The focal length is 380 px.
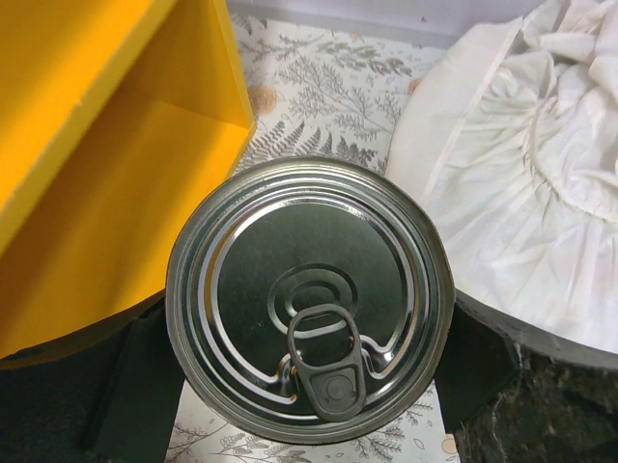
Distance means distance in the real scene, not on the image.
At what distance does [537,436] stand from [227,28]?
0.290 m

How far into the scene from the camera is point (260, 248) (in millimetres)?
110

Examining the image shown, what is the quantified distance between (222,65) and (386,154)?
17.4 cm

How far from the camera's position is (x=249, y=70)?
411mm

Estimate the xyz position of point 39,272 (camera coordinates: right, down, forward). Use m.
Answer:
(-0.236, 0.032, 0.323)

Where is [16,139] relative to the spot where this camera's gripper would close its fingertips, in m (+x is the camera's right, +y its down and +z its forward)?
(-0.127, -0.060, 0.012)

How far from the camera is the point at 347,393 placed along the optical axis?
3.90 inches

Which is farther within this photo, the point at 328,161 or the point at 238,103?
the point at 238,103

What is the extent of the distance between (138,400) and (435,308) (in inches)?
3.28

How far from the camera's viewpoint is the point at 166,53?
305 mm

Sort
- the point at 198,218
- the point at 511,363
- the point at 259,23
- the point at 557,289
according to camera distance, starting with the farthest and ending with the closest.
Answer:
1. the point at 259,23
2. the point at 557,289
3. the point at 198,218
4. the point at 511,363

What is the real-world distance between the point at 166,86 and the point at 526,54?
35.9 centimetres

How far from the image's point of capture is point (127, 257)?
0.329 meters

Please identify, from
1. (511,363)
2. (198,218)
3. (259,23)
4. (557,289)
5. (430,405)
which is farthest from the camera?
(259,23)

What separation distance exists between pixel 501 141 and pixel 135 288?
357mm

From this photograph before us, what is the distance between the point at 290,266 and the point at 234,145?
28.3cm

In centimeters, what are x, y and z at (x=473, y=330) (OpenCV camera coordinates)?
(4.2, 2.4, 9.7)

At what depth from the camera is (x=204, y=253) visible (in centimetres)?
10.8

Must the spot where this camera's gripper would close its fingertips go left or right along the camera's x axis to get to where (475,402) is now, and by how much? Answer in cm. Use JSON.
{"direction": "right", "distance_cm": 4.3}

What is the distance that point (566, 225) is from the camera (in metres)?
0.342

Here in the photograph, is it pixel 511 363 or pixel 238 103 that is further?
pixel 238 103

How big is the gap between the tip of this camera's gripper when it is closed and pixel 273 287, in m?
0.041

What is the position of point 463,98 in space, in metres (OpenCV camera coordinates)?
(0.151, -0.137, 0.376)

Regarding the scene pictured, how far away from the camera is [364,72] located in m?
0.409

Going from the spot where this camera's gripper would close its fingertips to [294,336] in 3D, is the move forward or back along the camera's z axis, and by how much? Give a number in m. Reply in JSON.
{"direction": "back", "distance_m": 0.046}

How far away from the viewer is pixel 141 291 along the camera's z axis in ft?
1.049

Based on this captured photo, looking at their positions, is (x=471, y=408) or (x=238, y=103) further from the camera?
(x=238, y=103)
